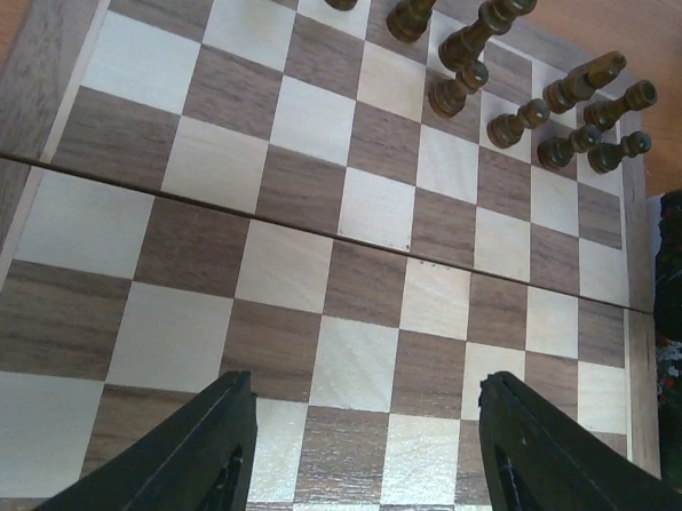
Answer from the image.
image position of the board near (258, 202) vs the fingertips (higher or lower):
Higher.
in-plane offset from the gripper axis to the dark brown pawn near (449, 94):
Right by 3.4 centimeters / up by 4.8 centimeters.
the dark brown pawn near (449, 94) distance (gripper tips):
13.9 centimeters.
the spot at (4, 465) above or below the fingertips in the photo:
Below.
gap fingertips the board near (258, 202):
8.6 centimeters.
